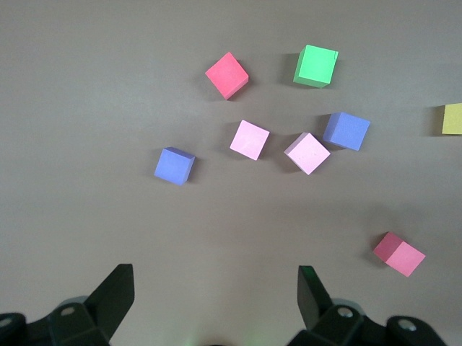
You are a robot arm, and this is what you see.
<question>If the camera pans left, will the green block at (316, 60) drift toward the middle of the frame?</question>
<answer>no</answer>
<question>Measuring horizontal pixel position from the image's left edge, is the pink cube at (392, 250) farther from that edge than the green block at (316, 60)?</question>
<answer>yes</answer>
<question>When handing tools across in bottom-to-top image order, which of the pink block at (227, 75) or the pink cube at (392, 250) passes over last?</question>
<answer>the pink block</answer>
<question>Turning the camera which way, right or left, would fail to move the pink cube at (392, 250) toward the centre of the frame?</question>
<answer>left</answer>
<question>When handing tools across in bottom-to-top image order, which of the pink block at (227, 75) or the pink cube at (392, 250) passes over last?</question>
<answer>the pink block</answer>
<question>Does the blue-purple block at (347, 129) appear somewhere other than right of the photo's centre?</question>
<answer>no</answer>
